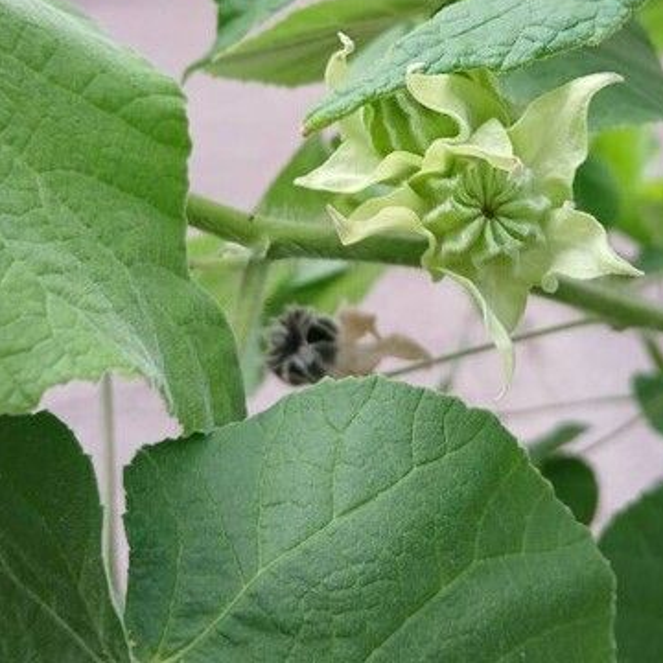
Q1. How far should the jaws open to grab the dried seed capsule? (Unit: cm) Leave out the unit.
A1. 1.3

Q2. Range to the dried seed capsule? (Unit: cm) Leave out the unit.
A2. 41.6

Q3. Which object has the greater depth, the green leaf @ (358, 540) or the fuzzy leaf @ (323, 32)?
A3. fuzzy leaf

